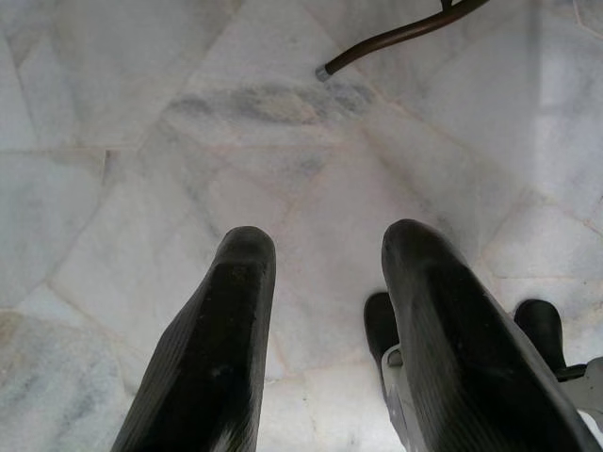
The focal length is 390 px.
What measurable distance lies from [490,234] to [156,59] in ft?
2.341

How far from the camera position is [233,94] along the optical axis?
0.731 m

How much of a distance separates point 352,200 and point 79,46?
2.209 feet

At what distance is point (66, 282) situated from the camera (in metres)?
0.739

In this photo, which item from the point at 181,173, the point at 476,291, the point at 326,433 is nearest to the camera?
the point at 476,291

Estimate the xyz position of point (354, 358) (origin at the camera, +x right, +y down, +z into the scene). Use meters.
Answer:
(0.088, 0.224, 0.652)

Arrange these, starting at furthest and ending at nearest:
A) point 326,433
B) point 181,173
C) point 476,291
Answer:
point 181,173 → point 326,433 → point 476,291

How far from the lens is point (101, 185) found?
2.456 feet

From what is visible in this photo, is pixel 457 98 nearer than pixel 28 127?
Yes

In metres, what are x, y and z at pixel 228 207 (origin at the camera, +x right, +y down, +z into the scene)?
(-0.136, -0.033, 0.709)

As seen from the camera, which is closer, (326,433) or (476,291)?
(476,291)

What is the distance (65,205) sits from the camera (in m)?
0.752

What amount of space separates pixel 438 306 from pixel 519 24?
802mm

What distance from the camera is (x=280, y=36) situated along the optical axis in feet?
2.404

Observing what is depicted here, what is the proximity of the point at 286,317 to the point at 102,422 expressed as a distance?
0.395m

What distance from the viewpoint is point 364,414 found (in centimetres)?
64.1

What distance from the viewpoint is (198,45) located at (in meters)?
0.761

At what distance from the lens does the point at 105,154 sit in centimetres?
75.5

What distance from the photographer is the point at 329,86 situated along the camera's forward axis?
0.706 m

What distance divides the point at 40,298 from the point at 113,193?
0.245 m

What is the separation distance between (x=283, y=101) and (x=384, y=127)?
7.59 inches

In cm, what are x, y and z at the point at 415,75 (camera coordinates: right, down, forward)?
(20.1, -26.9, 68.8)

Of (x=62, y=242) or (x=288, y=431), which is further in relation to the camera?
(x=62, y=242)
